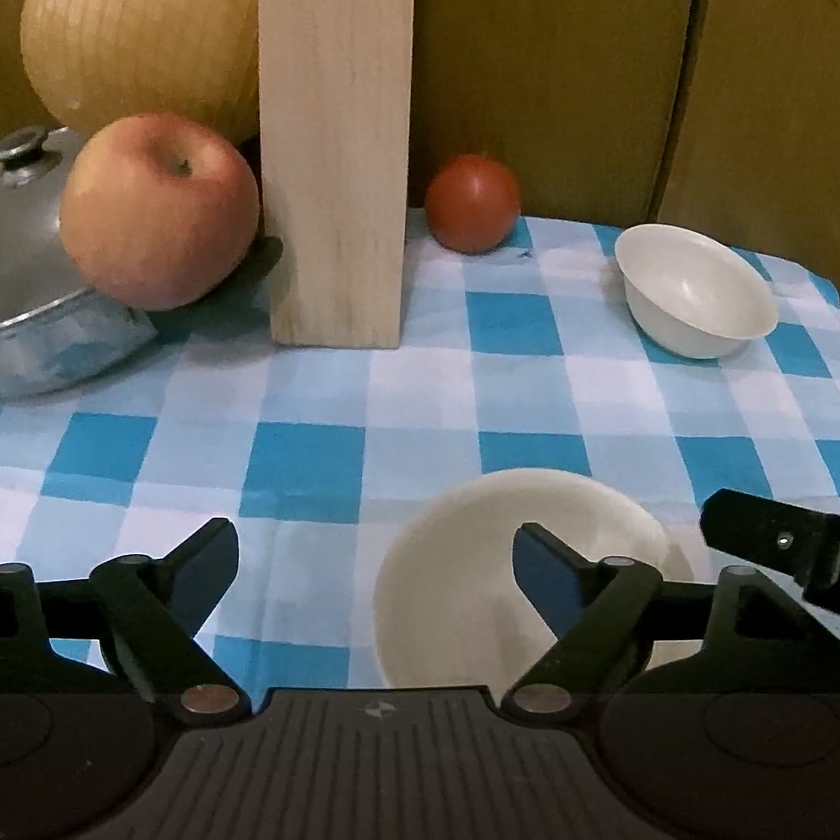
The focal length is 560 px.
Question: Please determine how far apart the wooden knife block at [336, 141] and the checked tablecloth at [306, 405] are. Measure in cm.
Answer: 13 cm or so.

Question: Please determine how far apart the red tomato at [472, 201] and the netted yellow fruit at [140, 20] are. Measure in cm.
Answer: 22 cm or so.

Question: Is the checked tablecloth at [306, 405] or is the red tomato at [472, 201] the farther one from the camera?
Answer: The red tomato, I'd say.

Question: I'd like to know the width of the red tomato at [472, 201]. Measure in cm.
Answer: Probably around 6 cm.

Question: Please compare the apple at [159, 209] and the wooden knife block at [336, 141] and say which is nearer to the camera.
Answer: The apple is in front.

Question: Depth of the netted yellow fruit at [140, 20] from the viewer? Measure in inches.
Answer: 8 in, roughly.

